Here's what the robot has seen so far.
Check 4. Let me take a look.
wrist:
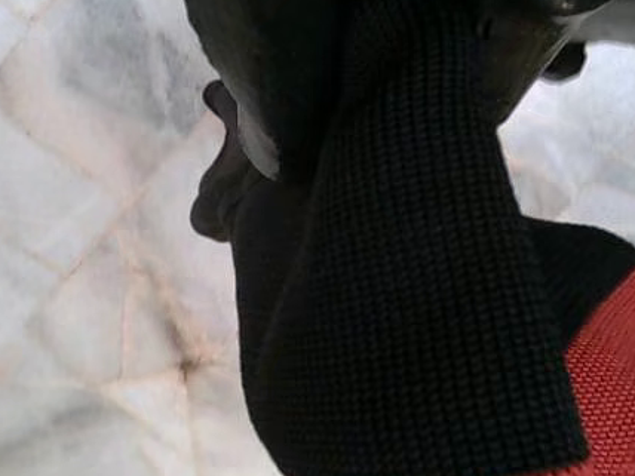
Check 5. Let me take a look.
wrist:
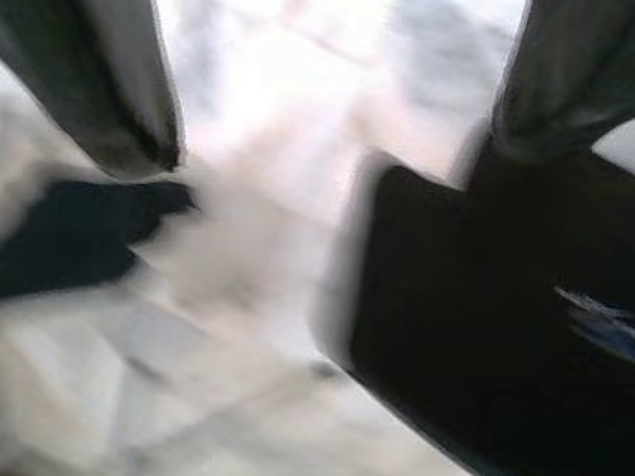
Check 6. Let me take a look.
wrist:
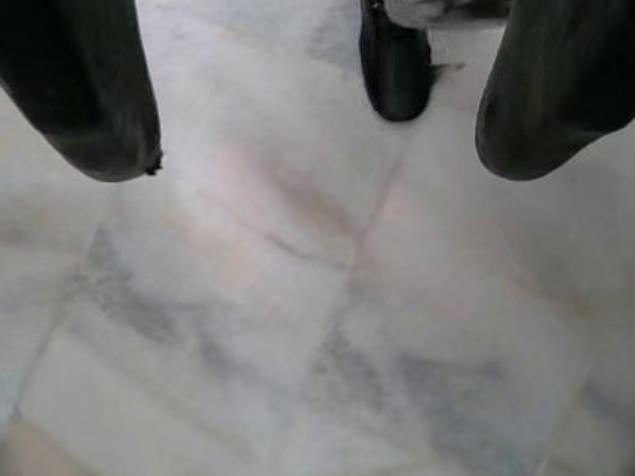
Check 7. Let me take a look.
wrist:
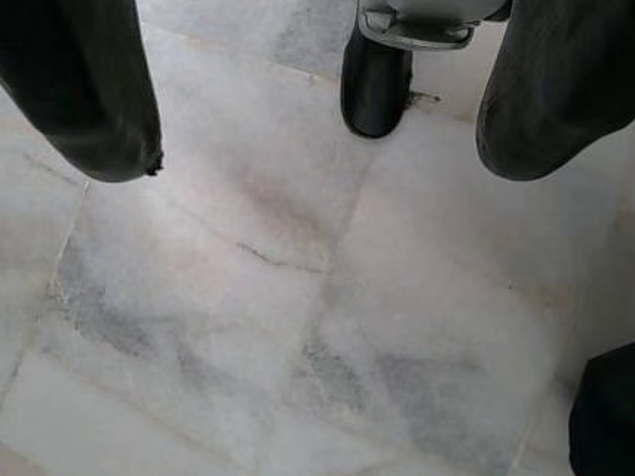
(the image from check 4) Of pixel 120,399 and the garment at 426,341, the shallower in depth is the garment at 426,341.
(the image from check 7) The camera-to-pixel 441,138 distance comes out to 61.4 centimeters.
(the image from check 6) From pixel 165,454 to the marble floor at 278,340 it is 17.8 centimeters.
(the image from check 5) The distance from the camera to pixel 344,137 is 90.1 centimeters.
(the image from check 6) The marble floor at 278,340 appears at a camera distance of 63.3 centimeters.
